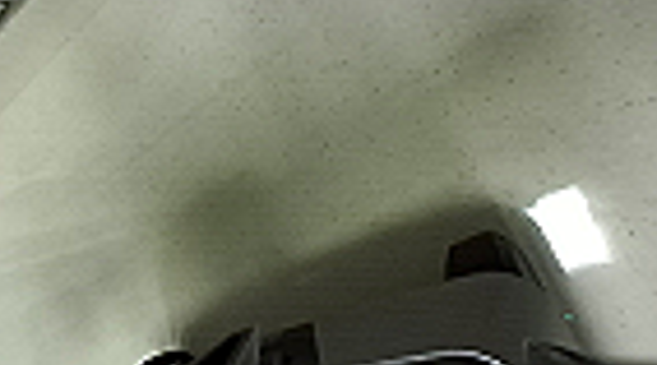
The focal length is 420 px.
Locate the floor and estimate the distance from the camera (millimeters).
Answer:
(321, 94), 638 millimeters

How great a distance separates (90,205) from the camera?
2.919 ft

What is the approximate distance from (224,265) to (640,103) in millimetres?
654

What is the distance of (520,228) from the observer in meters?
0.537

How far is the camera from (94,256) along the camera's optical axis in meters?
0.902

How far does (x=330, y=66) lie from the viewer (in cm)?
62.7

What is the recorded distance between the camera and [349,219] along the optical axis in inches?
25.11

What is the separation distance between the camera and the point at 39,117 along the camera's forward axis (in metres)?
0.939

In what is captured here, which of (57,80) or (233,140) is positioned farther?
(57,80)

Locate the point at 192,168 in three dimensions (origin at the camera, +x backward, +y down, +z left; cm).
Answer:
(-76.0, -2.6, 24.9)

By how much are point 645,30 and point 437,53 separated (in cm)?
23.2

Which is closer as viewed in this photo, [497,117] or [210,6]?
[497,117]

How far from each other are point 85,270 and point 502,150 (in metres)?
0.882

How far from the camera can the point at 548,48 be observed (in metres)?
0.508

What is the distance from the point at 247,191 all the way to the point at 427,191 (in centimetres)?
30.5

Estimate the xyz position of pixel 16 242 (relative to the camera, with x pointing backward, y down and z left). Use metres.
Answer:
(-1.027, 0.148, 0.769)

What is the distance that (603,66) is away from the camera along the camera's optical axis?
0.487 m

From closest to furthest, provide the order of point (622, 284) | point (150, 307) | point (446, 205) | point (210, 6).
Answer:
point (622, 284), point (446, 205), point (210, 6), point (150, 307)
